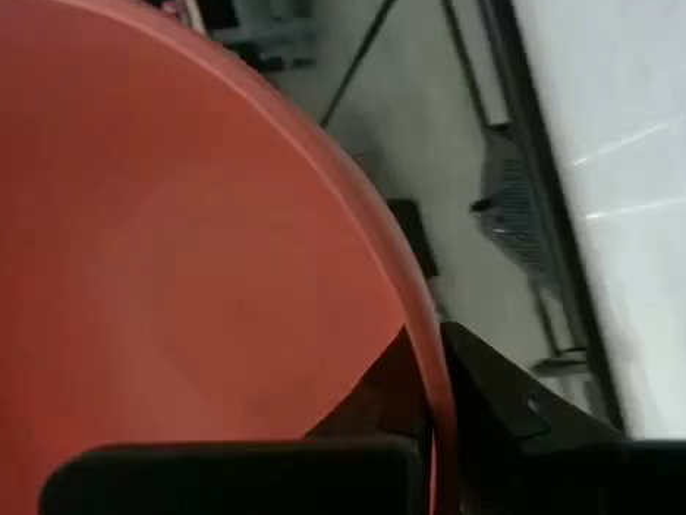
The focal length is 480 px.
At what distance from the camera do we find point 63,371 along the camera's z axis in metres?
0.149

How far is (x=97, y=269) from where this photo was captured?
143mm

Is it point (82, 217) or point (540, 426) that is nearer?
point (540, 426)

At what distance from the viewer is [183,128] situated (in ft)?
0.374

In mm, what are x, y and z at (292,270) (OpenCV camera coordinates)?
(-12, 3, 120)

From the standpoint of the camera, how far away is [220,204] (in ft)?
0.403

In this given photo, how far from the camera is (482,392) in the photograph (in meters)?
0.069

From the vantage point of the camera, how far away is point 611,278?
358 mm

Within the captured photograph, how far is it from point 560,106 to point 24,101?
0.361m

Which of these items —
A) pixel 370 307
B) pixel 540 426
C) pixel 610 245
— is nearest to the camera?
pixel 540 426

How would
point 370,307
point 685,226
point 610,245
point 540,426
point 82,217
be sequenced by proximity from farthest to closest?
point 610,245 > point 685,226 > point 82,217 > point 370,307 > point 540,426

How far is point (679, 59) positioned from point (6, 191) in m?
0.329

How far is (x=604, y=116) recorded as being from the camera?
0.326m

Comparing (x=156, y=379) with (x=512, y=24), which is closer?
(x=156, y=379)

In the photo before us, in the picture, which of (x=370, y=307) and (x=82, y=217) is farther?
(x=82, y=217)

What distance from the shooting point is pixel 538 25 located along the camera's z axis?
0.367 meters

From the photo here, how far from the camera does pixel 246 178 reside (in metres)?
0.115

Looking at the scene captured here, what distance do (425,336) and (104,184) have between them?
0.325 ft

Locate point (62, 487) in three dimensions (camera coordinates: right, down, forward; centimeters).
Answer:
(-2.2, 1.8, 3.8)

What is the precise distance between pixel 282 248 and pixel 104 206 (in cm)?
5.3

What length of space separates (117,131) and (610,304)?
374 millimetres

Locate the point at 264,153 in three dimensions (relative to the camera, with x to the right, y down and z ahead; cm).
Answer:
(-1.7, -2.3, 10.8)

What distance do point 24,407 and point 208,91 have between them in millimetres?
114
